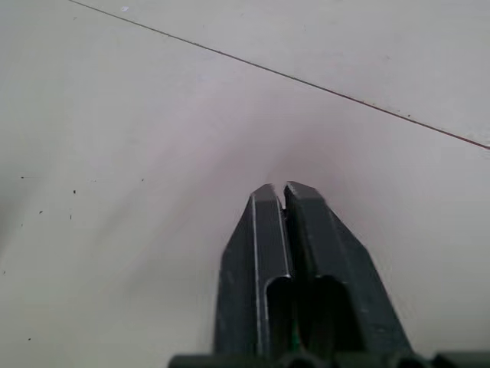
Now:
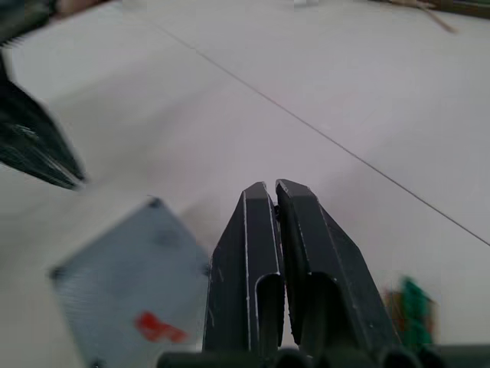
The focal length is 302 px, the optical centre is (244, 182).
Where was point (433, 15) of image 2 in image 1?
out of view
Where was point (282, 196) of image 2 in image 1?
on the gripper
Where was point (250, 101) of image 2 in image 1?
out of view
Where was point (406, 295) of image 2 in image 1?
moved
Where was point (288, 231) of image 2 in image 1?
on the gripper
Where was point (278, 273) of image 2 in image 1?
on the gripper
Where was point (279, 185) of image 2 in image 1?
on the gripper
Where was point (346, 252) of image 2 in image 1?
on the gripper
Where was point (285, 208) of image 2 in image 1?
on the gripper
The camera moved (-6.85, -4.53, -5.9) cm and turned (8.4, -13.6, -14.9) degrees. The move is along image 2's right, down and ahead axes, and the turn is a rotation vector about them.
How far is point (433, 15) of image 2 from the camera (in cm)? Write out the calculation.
Match in image 1: out of view, so can't triangulate
Depth by eye ≈ 37.2 cm
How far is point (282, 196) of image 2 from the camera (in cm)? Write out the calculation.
Match in image 1: it moves with the camera, so can't triangulate
Depth by eye ≈ 8.2 cm
